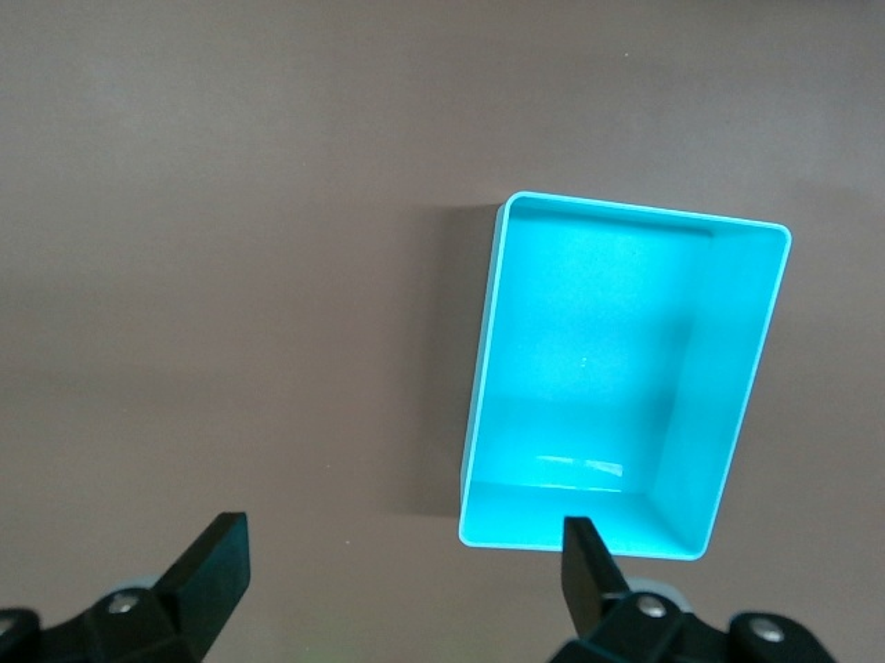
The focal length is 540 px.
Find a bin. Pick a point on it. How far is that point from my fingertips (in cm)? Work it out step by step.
Where the fingertips would meet: pixel (410, 528), depth ≈ 16.4 cm
Bin: pixel (595, 332), depth ≈ 54.6 cm
Forward = object depth − fingertip depth = 54.6 − 16.4 = 38.2 cm
Right of the fingertips ≈ 16.3 cm
Down from the fingertips ≈ -6.1 cm
Total distance = √(forward² + right² + down²) = √(38.2² + 16.3² + (-6.1)²) = 42.0 cm
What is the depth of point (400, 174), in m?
0.50
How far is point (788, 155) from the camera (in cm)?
51.3
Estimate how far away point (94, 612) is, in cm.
10.3
